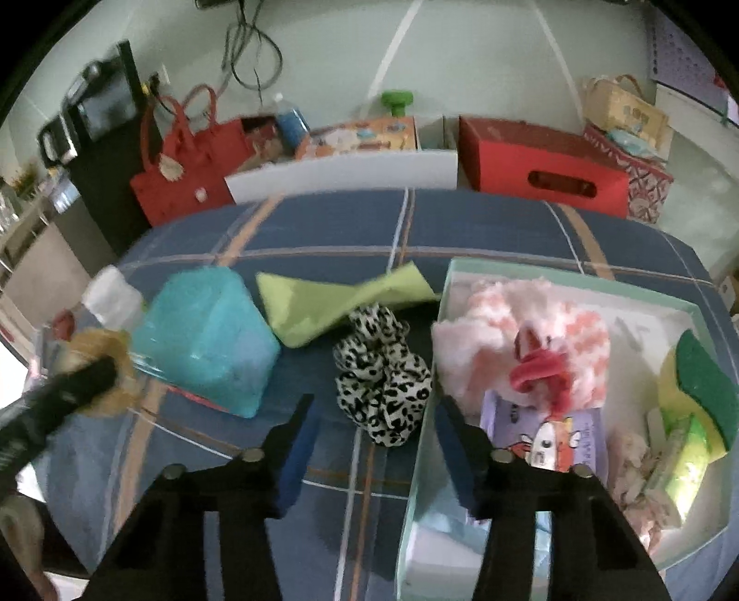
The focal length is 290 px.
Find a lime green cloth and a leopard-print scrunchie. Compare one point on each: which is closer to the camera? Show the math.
Lime green cloth: pixel (291, 309), depth: about 22.7 cm
Leopard-print scrunchie: pixel (383, 364), depth: about 17.2 cm
Comparison: 17.2 < 22.7
Closer to the camera: leopard-print scrunchie
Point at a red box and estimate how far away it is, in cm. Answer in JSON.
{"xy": [522, 159], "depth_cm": 37.0}
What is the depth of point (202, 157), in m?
0.383
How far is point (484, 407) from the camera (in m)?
0.117
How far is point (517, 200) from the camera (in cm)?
32.3
